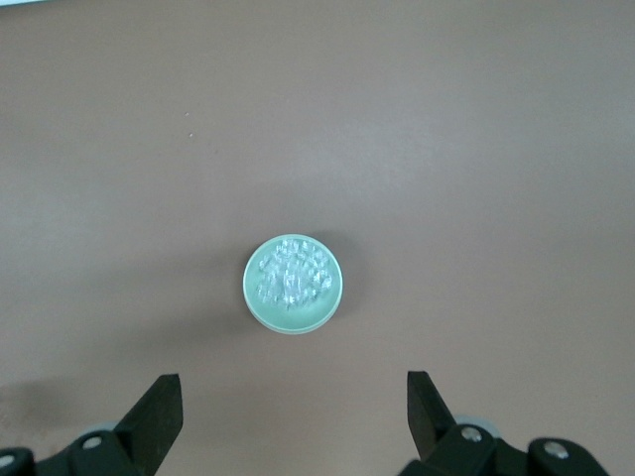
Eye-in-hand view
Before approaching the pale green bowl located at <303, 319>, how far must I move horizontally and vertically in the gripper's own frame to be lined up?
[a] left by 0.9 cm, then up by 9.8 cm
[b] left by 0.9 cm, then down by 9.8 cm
[b]
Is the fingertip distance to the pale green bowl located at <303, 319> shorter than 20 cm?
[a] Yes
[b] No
[b]
